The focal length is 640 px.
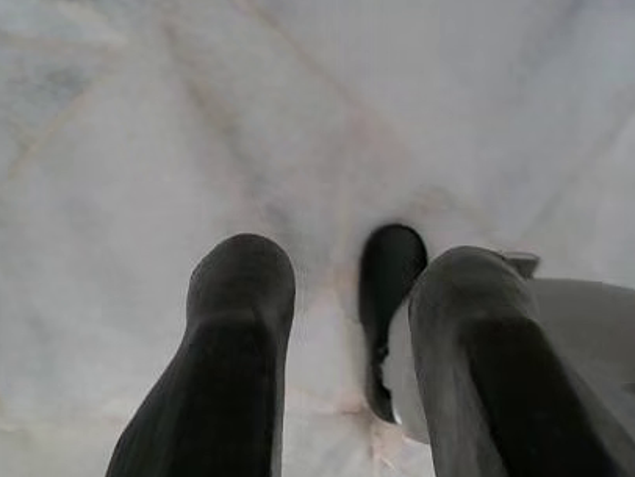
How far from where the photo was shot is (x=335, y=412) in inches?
25.20

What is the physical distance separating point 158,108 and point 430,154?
26.5 centimetres

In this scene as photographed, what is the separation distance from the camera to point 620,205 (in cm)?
62.3

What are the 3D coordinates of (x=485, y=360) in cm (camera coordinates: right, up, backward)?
(1.8, -1.3, -6.9)

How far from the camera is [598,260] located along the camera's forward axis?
628mm

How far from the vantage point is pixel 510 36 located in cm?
60.8

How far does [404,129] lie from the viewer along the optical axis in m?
0.61

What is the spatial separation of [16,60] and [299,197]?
0.992 feet

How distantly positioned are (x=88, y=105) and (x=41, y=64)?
0.06 m

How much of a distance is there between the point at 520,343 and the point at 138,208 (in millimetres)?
588

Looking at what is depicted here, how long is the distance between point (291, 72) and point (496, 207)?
0.773 ft

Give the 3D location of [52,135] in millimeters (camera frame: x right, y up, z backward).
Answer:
(-258, 100, -617)

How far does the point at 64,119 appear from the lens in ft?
2.02

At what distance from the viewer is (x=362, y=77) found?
0.61 metres

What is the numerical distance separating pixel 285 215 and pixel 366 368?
173mm

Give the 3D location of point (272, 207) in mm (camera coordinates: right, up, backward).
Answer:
(-44, 30, -622)

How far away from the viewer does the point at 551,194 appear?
0.62m

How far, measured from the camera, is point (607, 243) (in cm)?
62.7
